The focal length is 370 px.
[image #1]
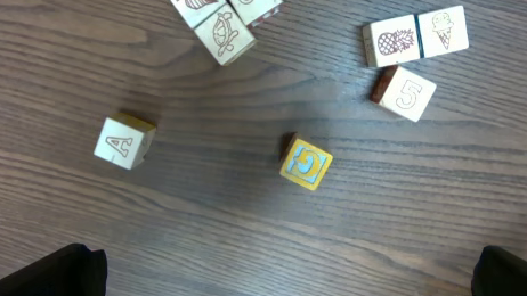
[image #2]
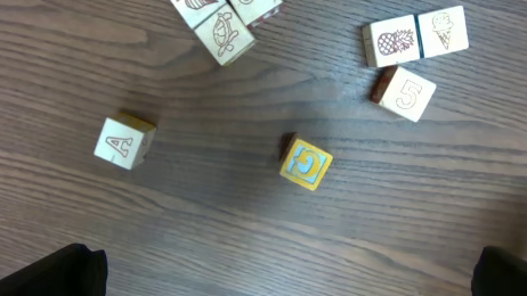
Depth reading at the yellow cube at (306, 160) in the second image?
around 26.5cm
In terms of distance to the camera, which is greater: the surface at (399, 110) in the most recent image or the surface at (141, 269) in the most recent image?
the surface at (141, 269) in the most recent image
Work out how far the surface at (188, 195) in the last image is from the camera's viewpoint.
around 30.7cm
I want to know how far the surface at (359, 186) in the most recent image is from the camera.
around 29.8cm
